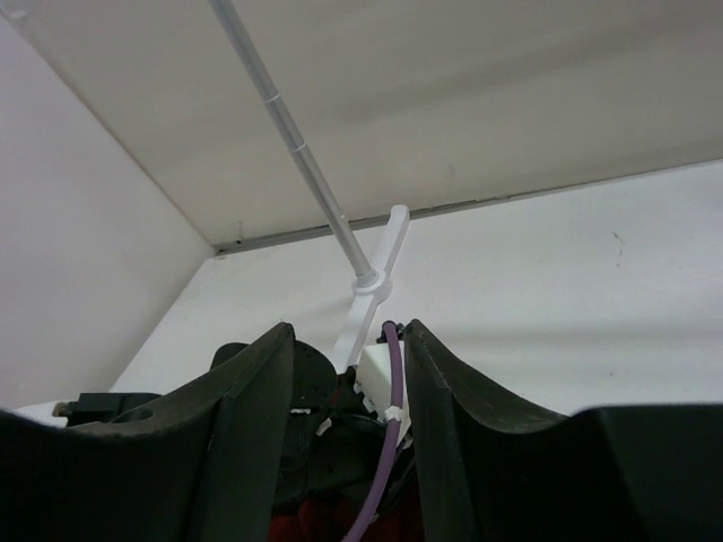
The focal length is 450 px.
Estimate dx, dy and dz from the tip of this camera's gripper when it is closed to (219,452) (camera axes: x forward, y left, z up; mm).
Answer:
(-82, 17, -8)

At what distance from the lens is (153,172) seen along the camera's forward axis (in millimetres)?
942

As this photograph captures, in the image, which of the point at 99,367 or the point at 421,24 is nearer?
the point at 421,24

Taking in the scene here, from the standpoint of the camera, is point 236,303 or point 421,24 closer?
point 421,24

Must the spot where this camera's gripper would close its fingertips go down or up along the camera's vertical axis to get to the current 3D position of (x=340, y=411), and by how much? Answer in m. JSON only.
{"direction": "down", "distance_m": 0.082}

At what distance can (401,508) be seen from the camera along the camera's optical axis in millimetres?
389

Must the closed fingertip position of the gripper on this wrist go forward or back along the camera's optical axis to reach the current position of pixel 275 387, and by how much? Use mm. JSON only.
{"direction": "back", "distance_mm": 43}

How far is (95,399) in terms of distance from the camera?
0.270 meters

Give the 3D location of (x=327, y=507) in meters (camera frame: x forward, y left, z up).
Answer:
(0.366, 0.030, -0.193)

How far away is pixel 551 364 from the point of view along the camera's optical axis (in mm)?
476

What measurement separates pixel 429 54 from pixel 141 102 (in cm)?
53.6

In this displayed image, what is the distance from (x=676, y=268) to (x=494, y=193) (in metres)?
0.307

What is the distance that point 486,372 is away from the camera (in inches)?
19.79

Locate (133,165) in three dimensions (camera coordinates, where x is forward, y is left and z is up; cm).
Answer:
(92.6, 48.0, 22.8)

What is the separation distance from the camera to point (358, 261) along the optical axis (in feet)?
2.095

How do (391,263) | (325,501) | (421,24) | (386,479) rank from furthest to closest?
(391,263)
(421,24)
(325,501)
(386,479)

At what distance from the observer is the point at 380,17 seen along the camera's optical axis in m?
0.606

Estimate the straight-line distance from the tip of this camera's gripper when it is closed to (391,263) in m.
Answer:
0.562

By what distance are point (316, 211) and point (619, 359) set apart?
0.597 meters

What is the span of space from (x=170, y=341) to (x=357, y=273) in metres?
0.422

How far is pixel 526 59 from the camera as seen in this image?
0.587 meters

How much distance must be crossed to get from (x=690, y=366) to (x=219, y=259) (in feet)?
2.856

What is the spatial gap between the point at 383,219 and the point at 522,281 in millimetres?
320

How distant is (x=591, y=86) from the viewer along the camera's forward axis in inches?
23.07

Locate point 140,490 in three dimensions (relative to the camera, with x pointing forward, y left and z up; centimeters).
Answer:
(5.1, 2.6, -2.5)

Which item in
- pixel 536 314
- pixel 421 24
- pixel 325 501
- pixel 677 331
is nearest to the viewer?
pixel 325 501

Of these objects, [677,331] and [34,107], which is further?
[34,107]
